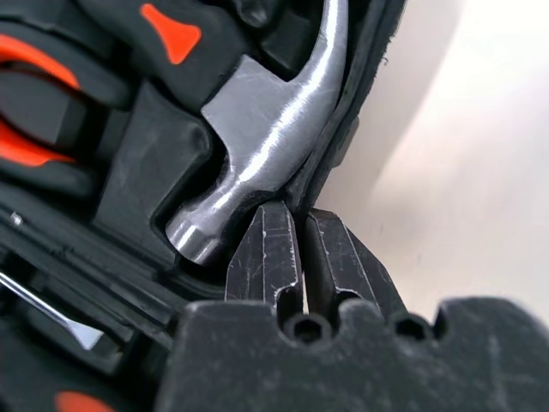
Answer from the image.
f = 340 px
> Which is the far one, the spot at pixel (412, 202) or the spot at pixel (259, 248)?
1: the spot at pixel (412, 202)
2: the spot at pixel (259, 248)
1
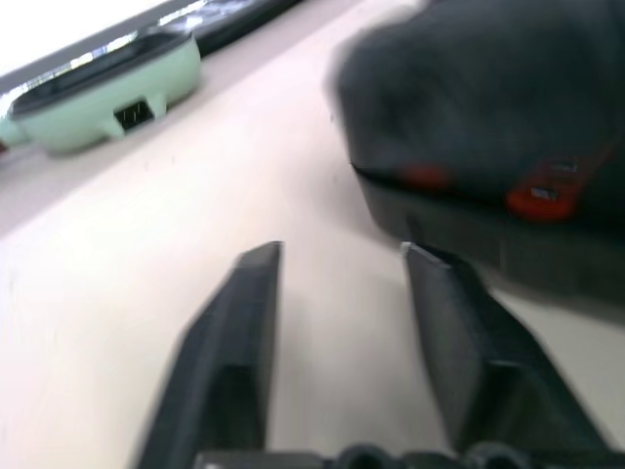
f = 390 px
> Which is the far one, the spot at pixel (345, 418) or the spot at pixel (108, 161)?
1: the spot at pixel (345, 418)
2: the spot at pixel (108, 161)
2
